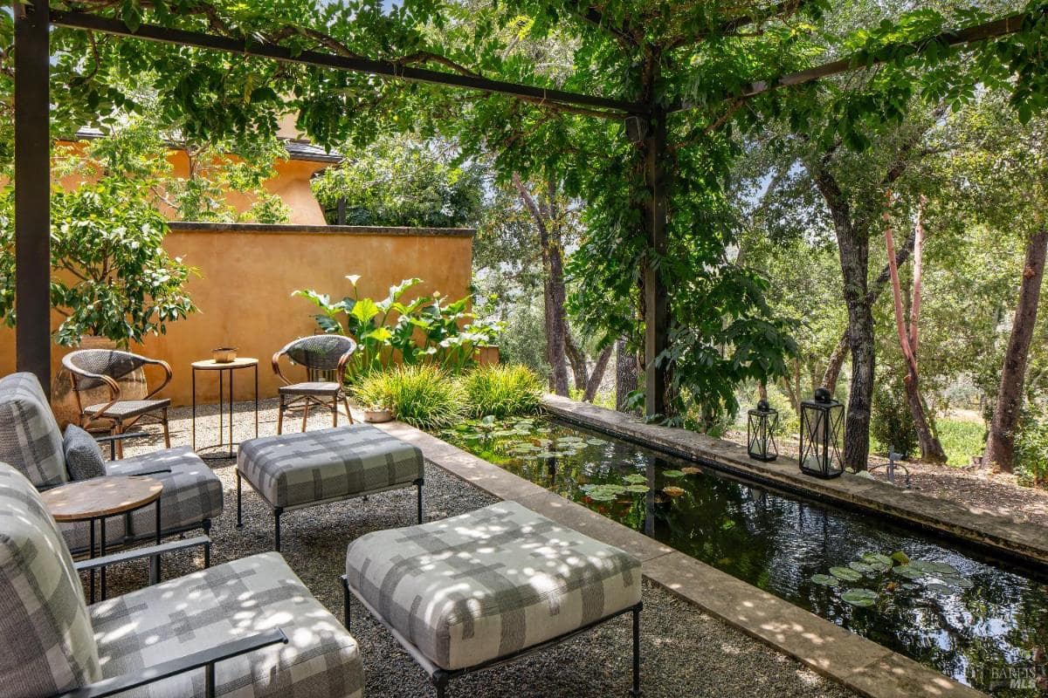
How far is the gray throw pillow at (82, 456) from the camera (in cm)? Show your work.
Endpoints: (76, 425), (76, 481)
Physical size ≈ 23.3 cm
Apparent size = 481 − 425 = 56 px
Focal length ≈ 700 px
Depth = focal length × physical size / apparent size = 700 × 23.3 / 56 = 291.2 cm
